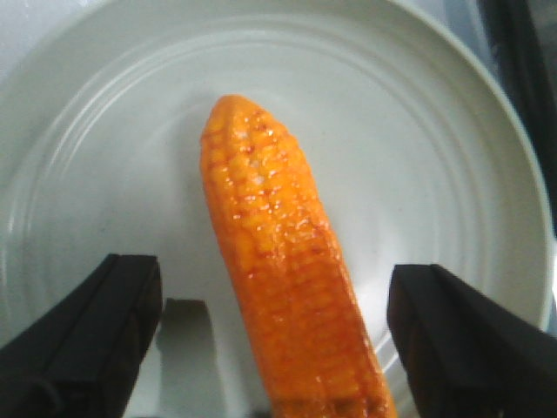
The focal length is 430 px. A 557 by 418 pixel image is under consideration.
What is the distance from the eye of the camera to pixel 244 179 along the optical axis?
0.411 feet

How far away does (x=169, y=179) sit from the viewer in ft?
0.517

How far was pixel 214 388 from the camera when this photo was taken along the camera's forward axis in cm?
15.4

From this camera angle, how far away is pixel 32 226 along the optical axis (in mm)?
145

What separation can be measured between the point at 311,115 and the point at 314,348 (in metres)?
0.087

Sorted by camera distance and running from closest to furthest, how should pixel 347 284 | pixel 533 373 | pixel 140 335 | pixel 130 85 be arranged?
pixel 533 373 → pixel 140 335 → pixel 347 284 → pixel 130 85

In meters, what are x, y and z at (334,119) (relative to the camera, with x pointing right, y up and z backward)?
(0.022, 0.027, -0.168)

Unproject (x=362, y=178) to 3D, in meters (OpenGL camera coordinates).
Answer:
(0.033, 0.004, -0.168)

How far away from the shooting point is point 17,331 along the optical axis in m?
0.140

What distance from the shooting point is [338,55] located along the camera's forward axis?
167 millimetres

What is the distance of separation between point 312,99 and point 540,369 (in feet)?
0.402

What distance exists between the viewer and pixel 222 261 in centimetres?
15.9

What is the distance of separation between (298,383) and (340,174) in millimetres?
79

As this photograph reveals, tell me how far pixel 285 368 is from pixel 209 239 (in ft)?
0.187

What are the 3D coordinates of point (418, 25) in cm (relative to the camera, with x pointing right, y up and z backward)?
(5.0, 5.8, -15.3)

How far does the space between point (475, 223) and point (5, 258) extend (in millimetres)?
167

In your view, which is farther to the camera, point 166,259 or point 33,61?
point 166,259

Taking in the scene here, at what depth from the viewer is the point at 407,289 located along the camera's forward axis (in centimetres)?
9.7

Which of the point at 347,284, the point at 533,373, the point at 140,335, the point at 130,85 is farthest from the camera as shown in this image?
the point at 130,85

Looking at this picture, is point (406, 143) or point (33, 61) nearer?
point (33, 61)

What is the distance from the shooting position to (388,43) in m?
0.163

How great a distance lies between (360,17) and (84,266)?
134 mm

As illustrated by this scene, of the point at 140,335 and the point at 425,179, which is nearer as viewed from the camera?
the point at 140,335
